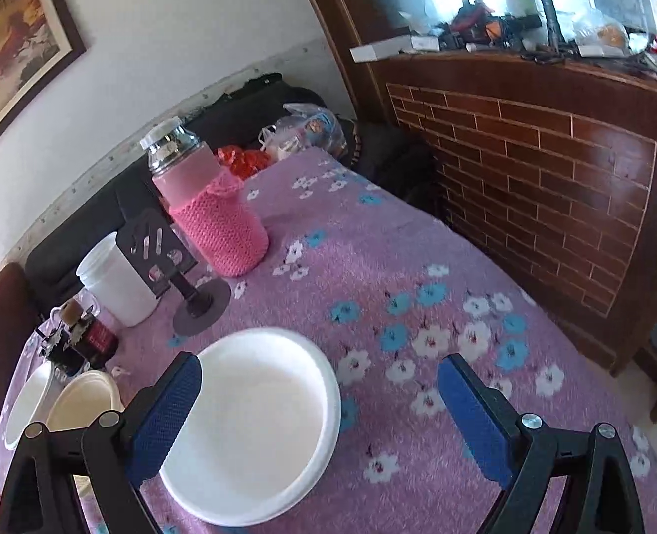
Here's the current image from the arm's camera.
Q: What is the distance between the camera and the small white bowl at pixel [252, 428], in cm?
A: 19.3 centimeters
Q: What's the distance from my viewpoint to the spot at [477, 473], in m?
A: 0.125 meters
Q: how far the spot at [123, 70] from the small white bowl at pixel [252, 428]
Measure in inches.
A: 67.1 inches
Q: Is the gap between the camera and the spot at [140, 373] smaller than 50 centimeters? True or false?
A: True
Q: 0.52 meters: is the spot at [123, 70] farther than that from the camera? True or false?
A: True
